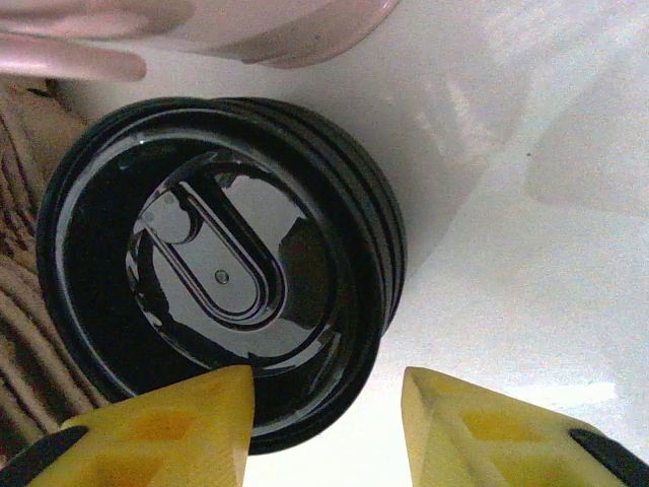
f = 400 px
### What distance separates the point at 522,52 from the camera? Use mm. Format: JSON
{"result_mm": 98}

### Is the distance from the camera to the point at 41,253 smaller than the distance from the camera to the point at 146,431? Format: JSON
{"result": false}

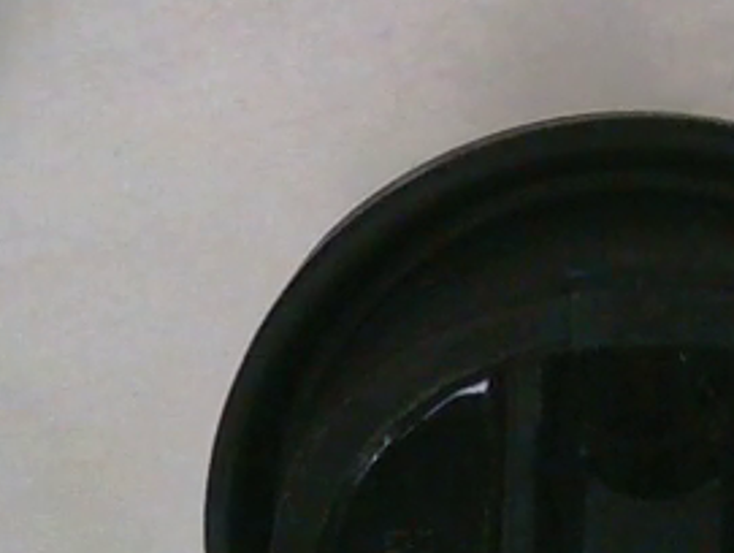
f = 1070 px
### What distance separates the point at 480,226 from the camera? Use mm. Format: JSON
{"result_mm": 106}

